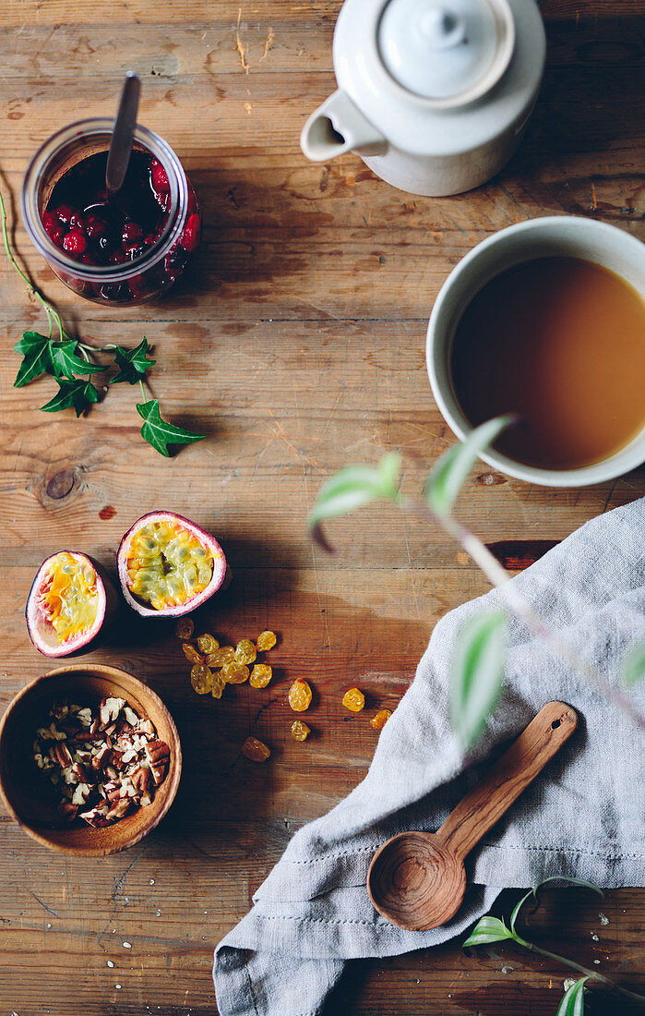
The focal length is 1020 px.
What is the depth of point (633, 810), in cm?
44.8
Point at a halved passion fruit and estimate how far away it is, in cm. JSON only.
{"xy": [169, 565], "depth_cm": 46.7}
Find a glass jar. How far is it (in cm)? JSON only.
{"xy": [160, 247], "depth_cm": 44.4}
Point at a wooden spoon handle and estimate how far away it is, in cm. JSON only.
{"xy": [507, 778], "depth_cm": 44.9}
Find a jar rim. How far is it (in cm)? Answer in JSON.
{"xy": [88, 133], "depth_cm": 45.1}
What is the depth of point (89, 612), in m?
0.459
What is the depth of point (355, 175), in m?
0.479
